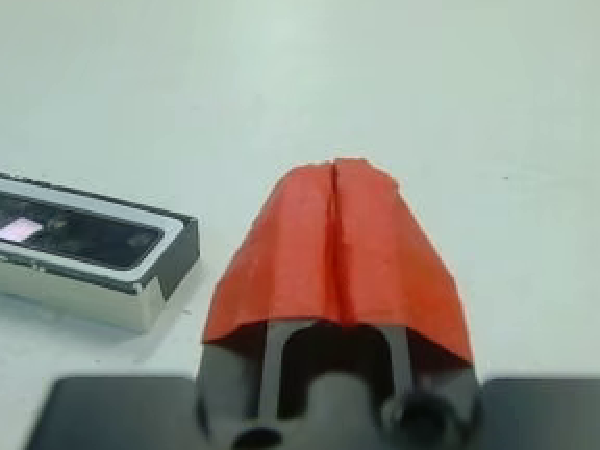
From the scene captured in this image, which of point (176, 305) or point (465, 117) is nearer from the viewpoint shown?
point (176, 305)

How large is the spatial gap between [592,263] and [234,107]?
22.6 cm

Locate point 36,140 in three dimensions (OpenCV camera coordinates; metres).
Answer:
(-0.145, -0.046, 0.350)

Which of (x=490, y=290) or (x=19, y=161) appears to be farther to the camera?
(x=19, y=161)

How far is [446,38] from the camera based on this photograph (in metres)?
0.494

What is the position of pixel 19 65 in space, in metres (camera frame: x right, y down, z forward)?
(-0.189, -0.107, 0.430)

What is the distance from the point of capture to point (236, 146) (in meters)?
0.351

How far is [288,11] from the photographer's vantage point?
53.6 centimetres

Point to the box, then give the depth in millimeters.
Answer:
[53, 244], 246 millimeters

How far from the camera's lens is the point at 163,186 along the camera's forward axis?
0.317 metres

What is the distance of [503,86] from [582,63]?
85mm

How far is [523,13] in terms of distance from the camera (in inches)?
21.64

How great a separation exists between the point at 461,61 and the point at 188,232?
0.288m

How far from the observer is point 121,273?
0.230 meters

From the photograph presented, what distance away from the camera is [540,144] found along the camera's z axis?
359 millimetres

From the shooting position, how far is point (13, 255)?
0.239 metres

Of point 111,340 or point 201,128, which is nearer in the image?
point 111,340

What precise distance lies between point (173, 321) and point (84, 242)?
47mm
